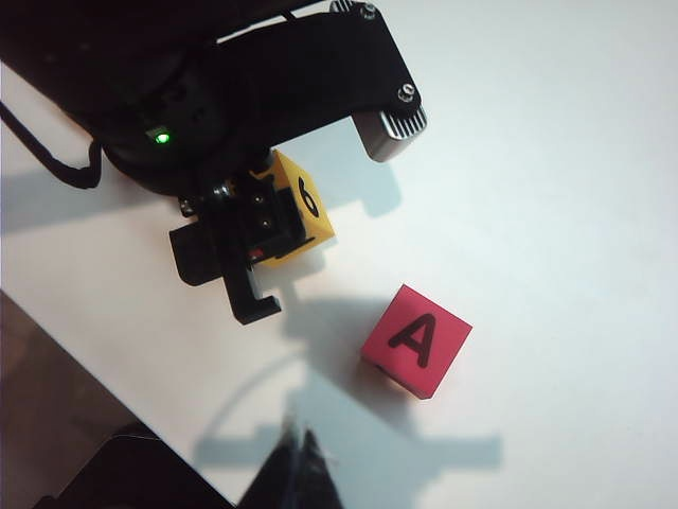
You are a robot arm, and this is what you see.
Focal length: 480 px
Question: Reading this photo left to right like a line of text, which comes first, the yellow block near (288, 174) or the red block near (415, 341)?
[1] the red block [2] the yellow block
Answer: [2]

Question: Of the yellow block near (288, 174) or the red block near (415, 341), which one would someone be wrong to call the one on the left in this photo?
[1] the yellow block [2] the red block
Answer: [2]

